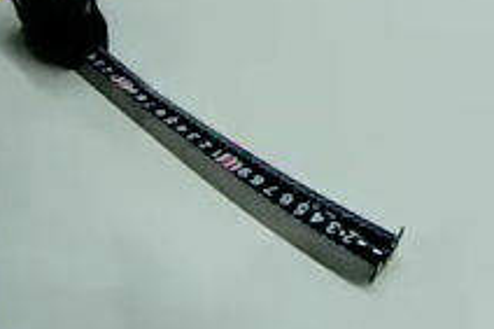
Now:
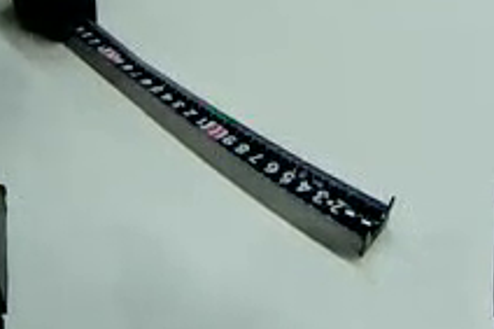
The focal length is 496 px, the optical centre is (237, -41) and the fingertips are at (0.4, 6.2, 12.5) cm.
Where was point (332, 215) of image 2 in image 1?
[344, 245]
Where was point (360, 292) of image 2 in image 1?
[369, 317]
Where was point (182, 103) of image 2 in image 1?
[197, 135]
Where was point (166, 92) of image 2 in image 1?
[181, 123]
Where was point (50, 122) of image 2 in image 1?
[61, 146]
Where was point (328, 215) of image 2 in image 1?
[340, 244]
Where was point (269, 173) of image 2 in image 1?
[283, 204]
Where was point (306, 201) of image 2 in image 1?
[319, 232]
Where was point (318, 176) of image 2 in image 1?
[330, 207]
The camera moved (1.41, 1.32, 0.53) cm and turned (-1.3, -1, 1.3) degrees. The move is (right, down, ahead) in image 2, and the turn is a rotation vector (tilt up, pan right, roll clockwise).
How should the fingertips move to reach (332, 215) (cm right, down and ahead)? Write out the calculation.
In image 1: (344, 245)
Lens distortion: too large to triangulate
Estimated depth ≈ 19.7 cm
Right of the camera ≈ 4.2 cm
Down from the camera ≈ 11.4 cm
Offset = (right, down, depth) - fingertips = (4.2, 11.4, 19.7) - (0.4, 6.2, 12.5) = (3.8, 5.2, 7.2) cm
Between the fingers? no
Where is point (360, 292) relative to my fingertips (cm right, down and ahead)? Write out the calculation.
In image 1: (369, 317)
Lens distortion: too large to triangulate
Estimated depth ≈ 17.7 cm
Right of the camera ≈ 5.3 cm
Down from the camera ≈ 14.6 cm
Offset = (right, down, depth) - fingertips = (5.3, 14.6, 17.7) - (0.4, 6.2, 12.5) = (4.9, 8.4, 5.2) cm
Between the fingers? no
